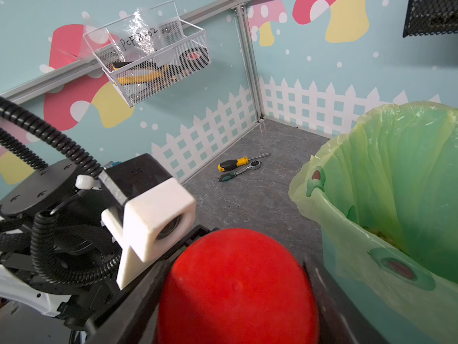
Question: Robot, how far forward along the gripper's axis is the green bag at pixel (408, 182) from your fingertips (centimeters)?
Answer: It's 19.1 centimeters.

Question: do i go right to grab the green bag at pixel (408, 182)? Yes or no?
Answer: yes

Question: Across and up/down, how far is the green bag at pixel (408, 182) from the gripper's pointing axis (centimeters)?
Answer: Shift 26.8 centimeters to the right and 6.3 centimeters down.

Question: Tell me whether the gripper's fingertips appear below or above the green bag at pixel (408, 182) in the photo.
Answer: In the photo, the gripper's fingertips are below the green bag at pixel (408, 182).

